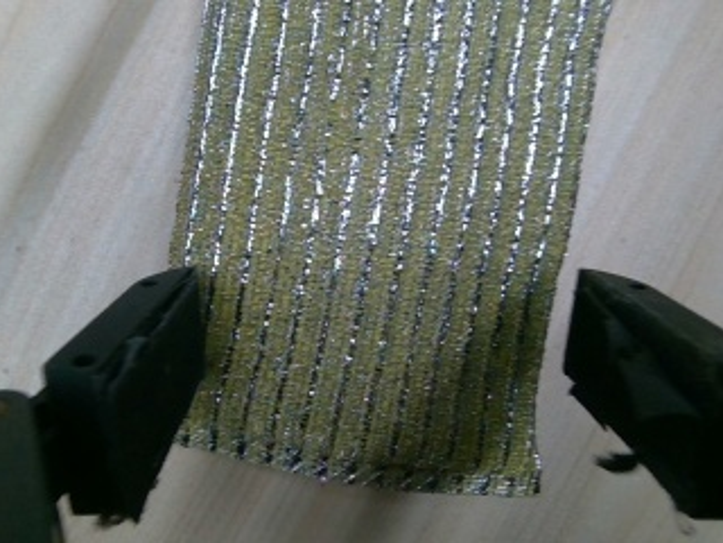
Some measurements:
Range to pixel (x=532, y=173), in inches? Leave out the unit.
3.8
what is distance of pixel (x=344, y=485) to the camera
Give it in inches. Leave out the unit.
4.7
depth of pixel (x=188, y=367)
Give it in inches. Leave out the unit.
3.4
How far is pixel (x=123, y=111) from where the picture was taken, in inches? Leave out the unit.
4.4
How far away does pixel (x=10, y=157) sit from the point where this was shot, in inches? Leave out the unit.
4.3
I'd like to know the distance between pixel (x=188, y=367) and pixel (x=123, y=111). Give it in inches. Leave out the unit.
2.6
